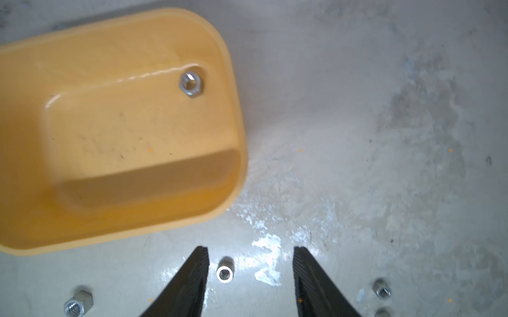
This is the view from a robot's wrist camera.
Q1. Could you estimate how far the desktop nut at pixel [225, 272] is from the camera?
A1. It's roughly 21.8 cm from the lens.

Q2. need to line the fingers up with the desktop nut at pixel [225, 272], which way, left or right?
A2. Pretty sure it's left.

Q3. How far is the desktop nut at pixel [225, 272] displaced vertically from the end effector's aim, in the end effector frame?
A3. You need 12.8 cm down.

